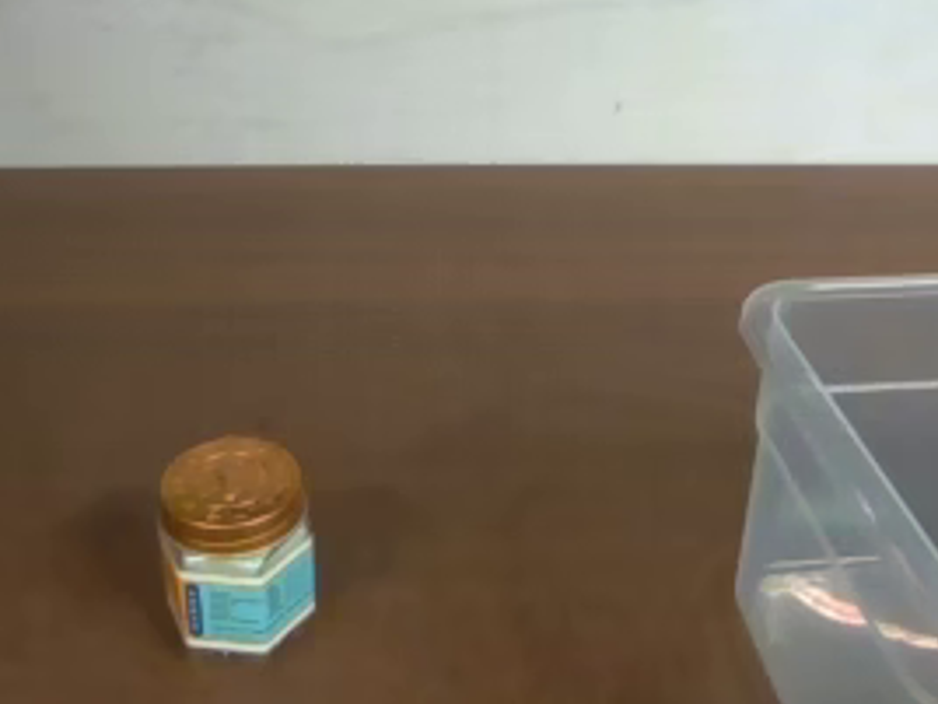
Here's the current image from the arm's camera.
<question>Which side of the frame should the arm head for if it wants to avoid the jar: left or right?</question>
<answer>right</answer>
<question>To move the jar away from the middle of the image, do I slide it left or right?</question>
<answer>left</answer>
